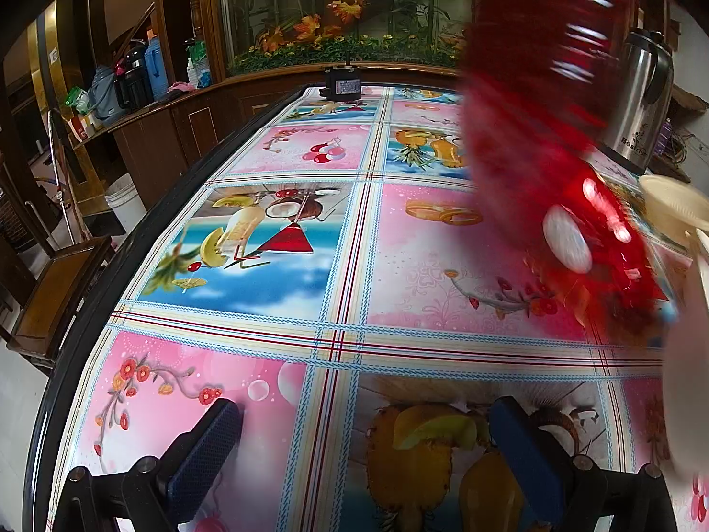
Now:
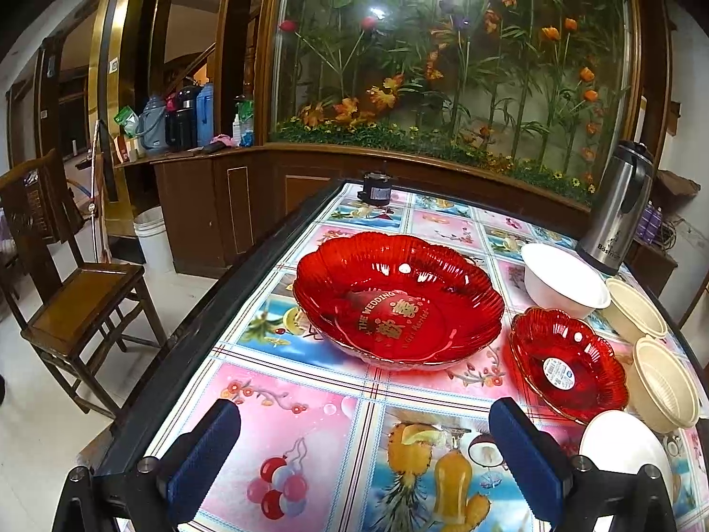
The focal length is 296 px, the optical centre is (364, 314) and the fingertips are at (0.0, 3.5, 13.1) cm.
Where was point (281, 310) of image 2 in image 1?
[200, 237]
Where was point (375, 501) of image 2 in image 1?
out of view
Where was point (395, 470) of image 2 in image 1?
[383, 504]
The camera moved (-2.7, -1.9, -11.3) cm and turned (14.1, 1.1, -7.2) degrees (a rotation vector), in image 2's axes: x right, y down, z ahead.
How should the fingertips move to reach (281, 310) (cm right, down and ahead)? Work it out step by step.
Same point in image 1: (200, 237)
Lens distortion: too large to triangulate
Depth ~ 29.9 cm
Right of the camera ~ -8.6 cm
Down from the camera ~ -0.4 cm
From the fingertips = (right, down, depth) - fingertips = (-8.6, -0.4, 29.9) - (0.0, 3.5, 13.1) = (-8.6, -3.9, 16.8) cm
Between the fingers? no
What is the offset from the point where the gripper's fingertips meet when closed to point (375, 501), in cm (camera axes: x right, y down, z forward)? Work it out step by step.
Same point in image 1: out of view, so can't triangulate
Depth ~ 16.6 cm
Right of the camera ~ 0.7 cm
Down from the camera ~ 12.2 cm
From the fingertips = (right, down, depth) - fingertips = (0.7, 12.2, 16.6) - (0.0, 3.5, 13.1) = (0.7, 8.7, 3.5) cm
Between the fingers? no
